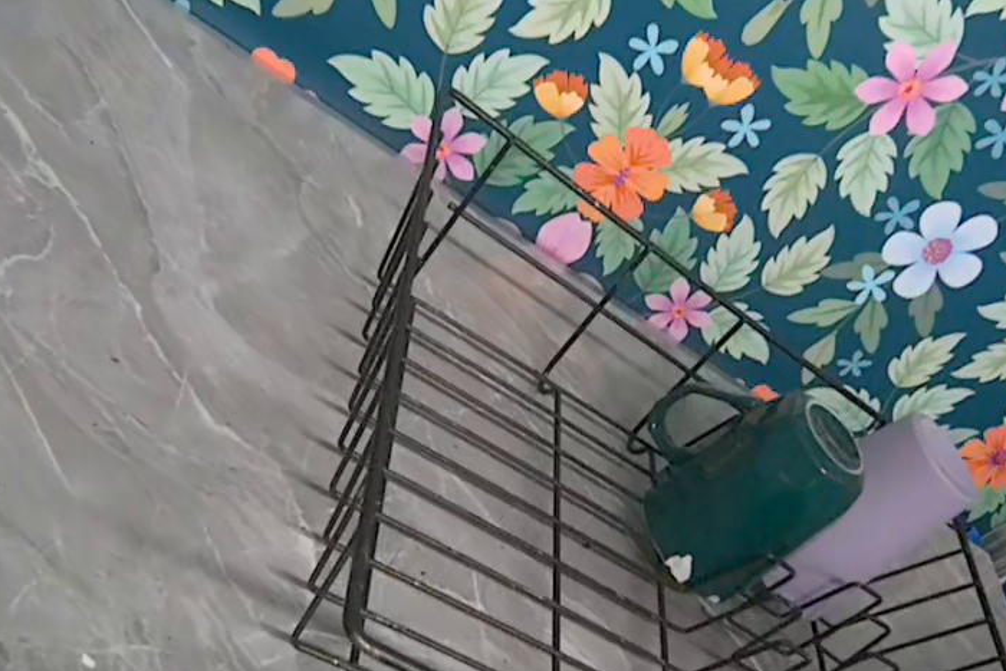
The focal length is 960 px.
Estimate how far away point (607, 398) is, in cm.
68.5
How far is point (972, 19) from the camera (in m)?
0.66
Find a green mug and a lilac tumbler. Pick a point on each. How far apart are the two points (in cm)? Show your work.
Green mug: at (765, 479), depth ≈ 53.3 cm
Lilac tumbler: at (919, 479), depth ≈ 57.8 cm
Gap across the image ≈ 10.5 cm
Depth gap = 57.8 − 53.3 = 4.5 cm
Distance = √(gap across the image² + depth gap²) = √(10.5² + 4.5²) = 11.4 cm
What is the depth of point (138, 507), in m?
0.41
